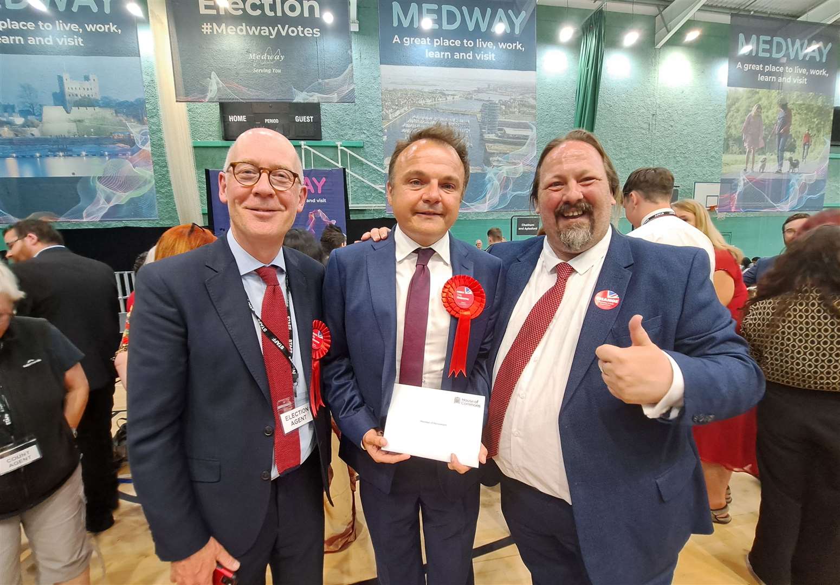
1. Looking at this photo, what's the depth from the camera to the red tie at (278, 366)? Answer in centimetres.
94.6 cm.
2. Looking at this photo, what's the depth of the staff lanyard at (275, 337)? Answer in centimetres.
94.9 cm.
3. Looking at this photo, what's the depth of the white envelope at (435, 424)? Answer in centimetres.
94.7 cm.
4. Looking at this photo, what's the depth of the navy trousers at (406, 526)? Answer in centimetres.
107.7 cm.
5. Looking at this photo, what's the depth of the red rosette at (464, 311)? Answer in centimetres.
102.9 cm.
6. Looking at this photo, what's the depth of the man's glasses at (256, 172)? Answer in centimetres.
93.3 cm.
